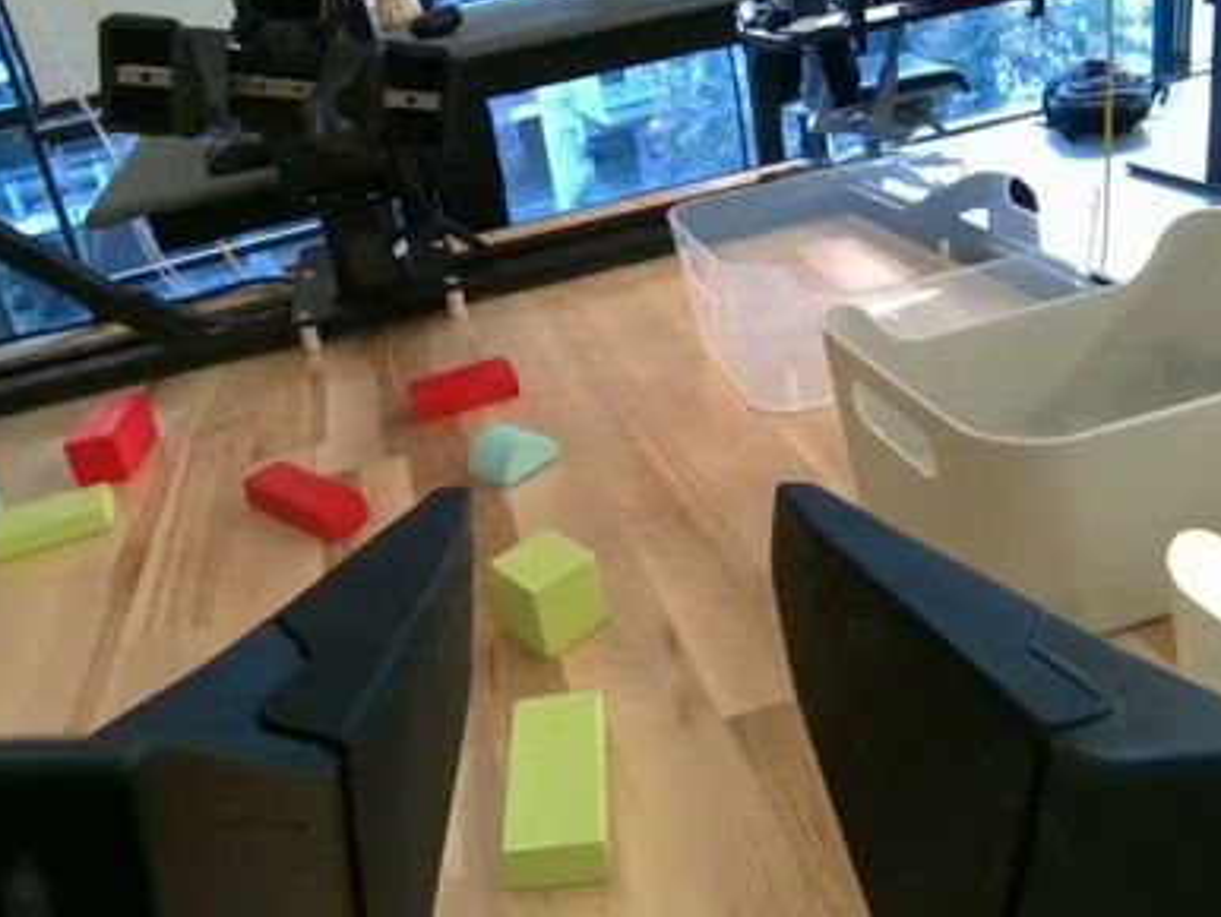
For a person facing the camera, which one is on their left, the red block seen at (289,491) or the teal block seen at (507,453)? The teal block
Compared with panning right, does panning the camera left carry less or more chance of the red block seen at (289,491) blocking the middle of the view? More
